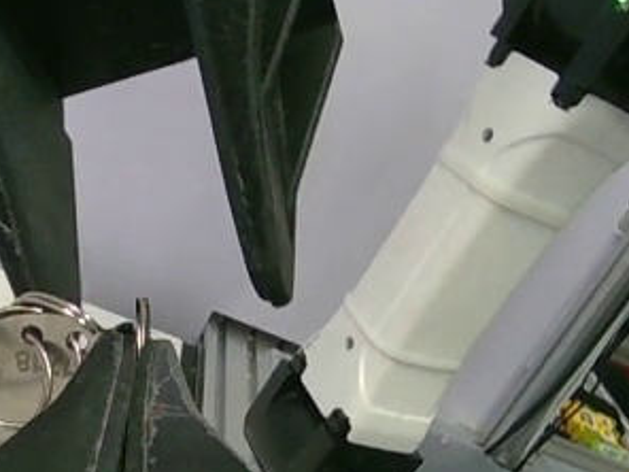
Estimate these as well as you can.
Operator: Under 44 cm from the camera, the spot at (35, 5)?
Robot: Yes.
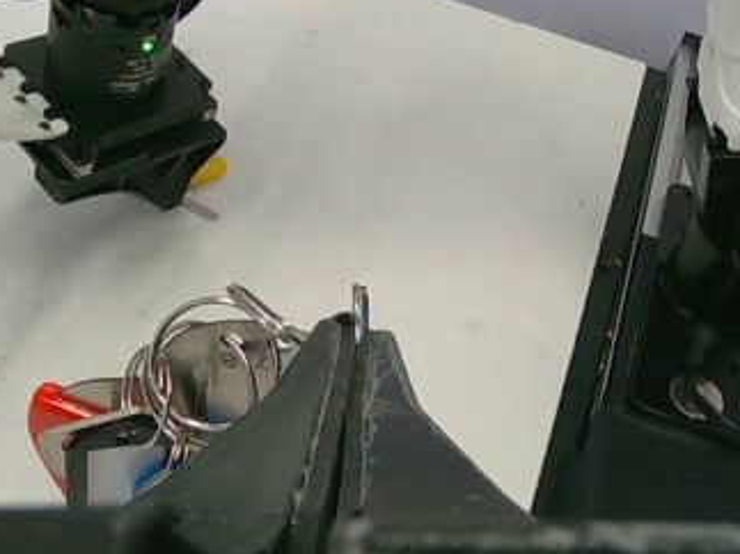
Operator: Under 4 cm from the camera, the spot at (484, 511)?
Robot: No.
